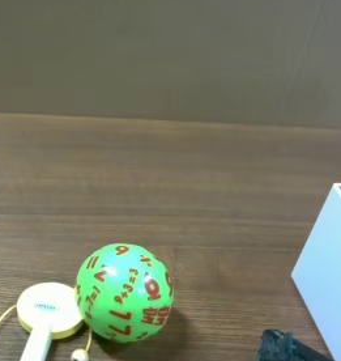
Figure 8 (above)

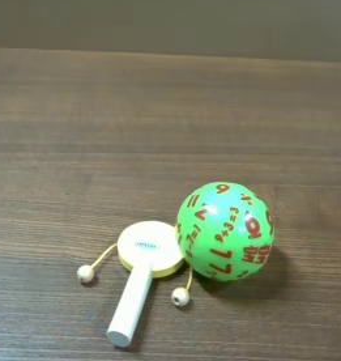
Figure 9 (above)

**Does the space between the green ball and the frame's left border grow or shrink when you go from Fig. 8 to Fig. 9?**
grow

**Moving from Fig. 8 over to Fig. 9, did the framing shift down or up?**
down

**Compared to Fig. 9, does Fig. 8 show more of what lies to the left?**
no

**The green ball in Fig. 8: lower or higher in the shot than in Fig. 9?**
lower

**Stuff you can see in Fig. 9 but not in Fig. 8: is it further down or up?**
down

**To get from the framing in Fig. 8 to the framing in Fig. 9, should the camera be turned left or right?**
left

